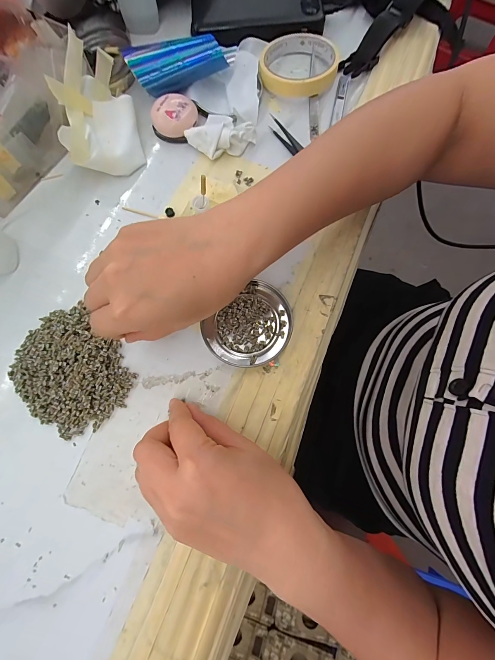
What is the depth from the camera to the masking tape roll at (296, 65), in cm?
32.8
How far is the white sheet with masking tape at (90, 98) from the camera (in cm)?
28.8
